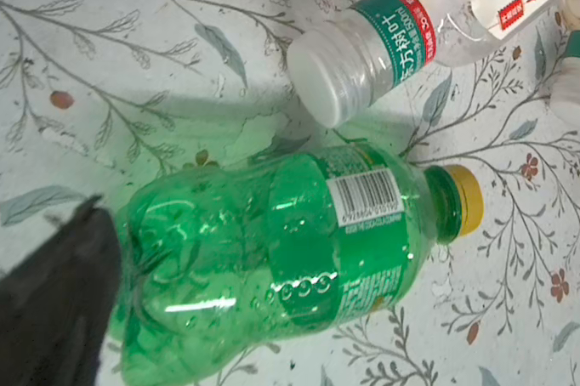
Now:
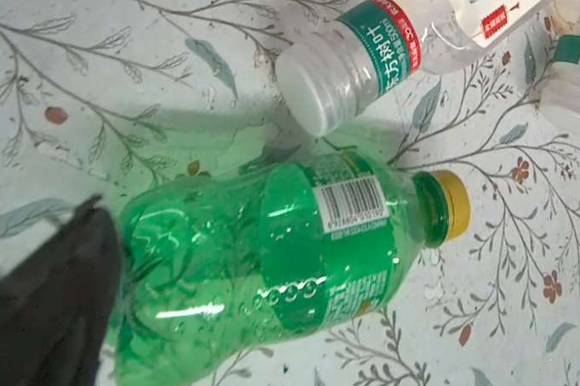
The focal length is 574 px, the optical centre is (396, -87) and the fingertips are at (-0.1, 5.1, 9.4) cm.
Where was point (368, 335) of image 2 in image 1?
[375, 332]
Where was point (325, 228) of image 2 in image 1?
[339, 221]
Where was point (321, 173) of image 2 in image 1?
[334, 164]
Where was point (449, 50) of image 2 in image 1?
[463, 42]
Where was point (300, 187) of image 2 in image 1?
[311, 179]
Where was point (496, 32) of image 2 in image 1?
[512, 24]
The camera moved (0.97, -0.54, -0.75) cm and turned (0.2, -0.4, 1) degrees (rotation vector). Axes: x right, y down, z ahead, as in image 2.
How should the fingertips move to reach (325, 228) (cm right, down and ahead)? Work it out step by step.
Same point in image 1: (339, 221)
Lens distortion: small
Corrected for the turn = (339, 221) rotated by (-0.2, 0.4, -1) degrees = (348, 224)
Disparity in x = 348 − 325 = 23 px
Pixels from centre = 348 − 396 = -48 px
Depth = (focal length × move right − pixels from centre × move ahead) / disparity = (574 × 0.97 − (-48) × (-0.75)) / 23 = (556.78 − 36) / 23 = 520.78 / 23 = 22.6 cm
Right of the camera ≈ -2.8 cm
Down from the camera ≈ 11.6 cm
From the fingertips = (right, down, depth) − fingertips = (-2.8, 11.6, 22.6) − (-0.1, 5.1, 9.4) = (-2.7, 6.5, 13.2) cm
If I closed now, would that point be between the fingertips? no
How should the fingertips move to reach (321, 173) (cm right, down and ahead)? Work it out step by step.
Same point in image 1: (334, 164)
Lens distortion: small
Corrected for the turn = (334, 164) rotated by (-0.2, 0.4, -1) degrees = (342, 167)
Disparity in x = 342 − 321 = 21 px
Pixels from centre = 342 − 396 = -54 px
Depth = (focal length × move right − pixels from centre × move ahead) / disparity = (574 × 0.97 − (-54) × (-0.75)) / 21 = (556.78 − 40.5) / 21 = 516.28 / 21 = 24.6 cm
Right of the camera ≈ -3.2 cm
Down from the camera ≈ 10.4 cm
From the fingertips = (right, down, depth) − fingertips = (-3.2, 10.4, 24.6) − (-0.1, 5.1, 9.4) = (-3.1, 5.3, 15.2) cm
If I closed now, would that point be between the fingertips? no
